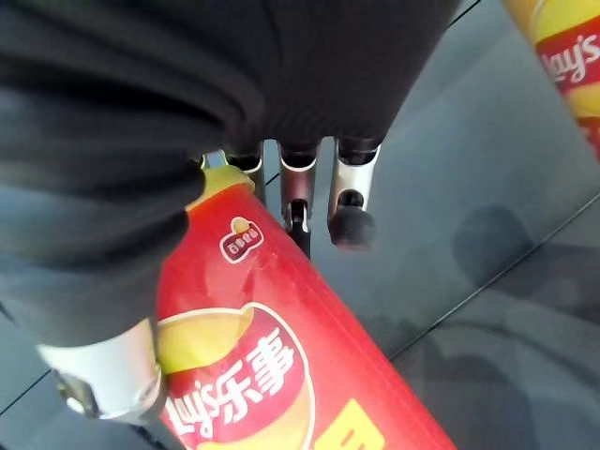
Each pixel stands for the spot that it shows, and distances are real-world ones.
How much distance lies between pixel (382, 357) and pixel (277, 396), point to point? 3.6 cm
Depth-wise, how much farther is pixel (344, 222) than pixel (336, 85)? 5.2 cm
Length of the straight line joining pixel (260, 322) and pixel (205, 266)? 2.1 cm
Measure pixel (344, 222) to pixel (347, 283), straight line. 16.6 cm
